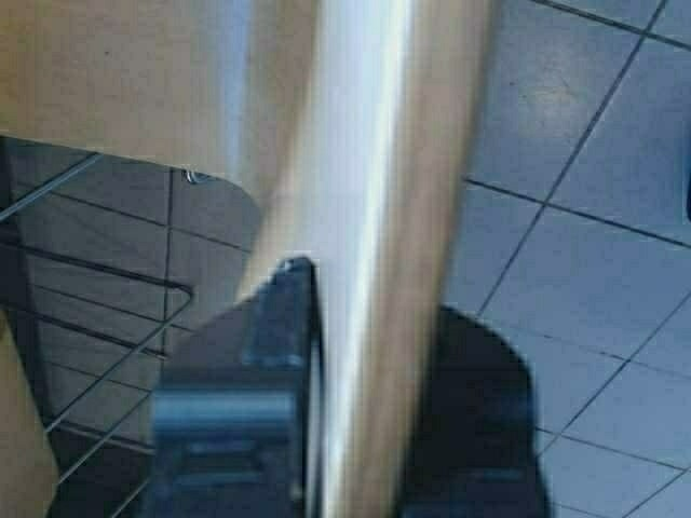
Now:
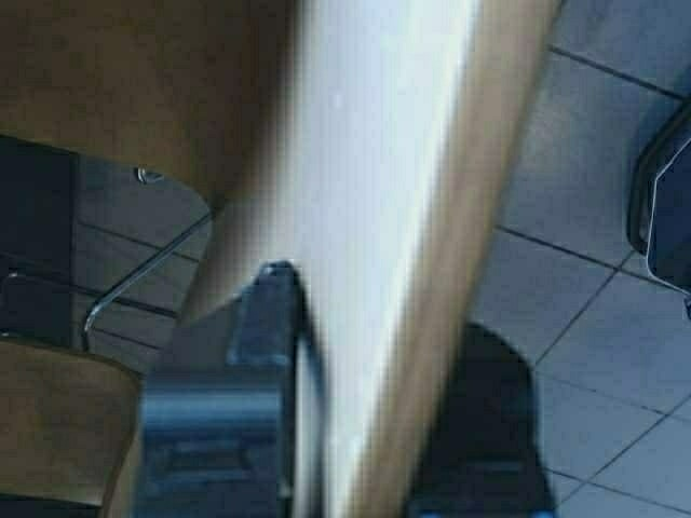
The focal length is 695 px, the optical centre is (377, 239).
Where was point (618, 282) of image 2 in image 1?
out of view
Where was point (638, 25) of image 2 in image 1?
out of view
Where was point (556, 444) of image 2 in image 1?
[646, 427]
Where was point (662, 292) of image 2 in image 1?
out of view
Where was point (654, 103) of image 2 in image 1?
out of view
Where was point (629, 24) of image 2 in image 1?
out of view
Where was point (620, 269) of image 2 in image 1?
out of view
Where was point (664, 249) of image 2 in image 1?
out of view
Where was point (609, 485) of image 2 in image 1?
out of view
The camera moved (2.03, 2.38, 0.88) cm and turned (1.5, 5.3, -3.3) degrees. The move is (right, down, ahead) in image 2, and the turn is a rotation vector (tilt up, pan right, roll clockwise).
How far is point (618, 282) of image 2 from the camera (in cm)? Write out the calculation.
Match in image 1: out of view, so can't triangulate
Depth by eye ≈ 110.4 cm
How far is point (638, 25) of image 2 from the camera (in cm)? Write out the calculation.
Match in image 1: out of view, so can't triangulate
Depth by eye ≈ 82.6 cm
